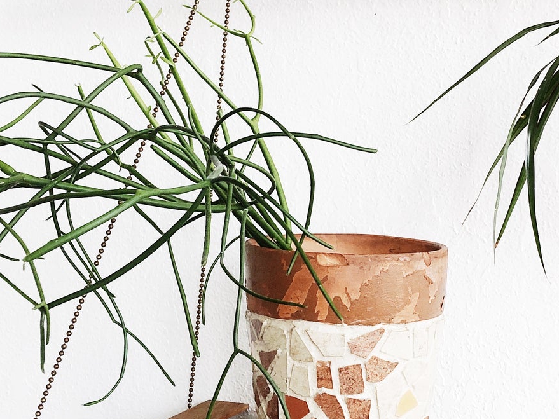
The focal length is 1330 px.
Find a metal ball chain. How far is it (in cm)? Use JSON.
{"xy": [110, 227], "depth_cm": 96.1}
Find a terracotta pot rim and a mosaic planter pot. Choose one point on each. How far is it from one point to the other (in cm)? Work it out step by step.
Terracotta pot rim: pixel (357, 242), depth ≈ 105.2 cm
Mosaic planter pot: pixel (347, 362), depth ≈ 92.0 cm
Difference across the image ≈ 7.8 cm
Depth difference = 105.2 − 92.0 = 13.2 cm
Total distance = √(difference across the image² + depth difference²) = √(7.8² + 13.2²) = 15.3 cm
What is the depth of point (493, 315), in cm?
111.4
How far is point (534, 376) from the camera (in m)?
1.10
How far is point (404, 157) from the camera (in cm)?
113.6
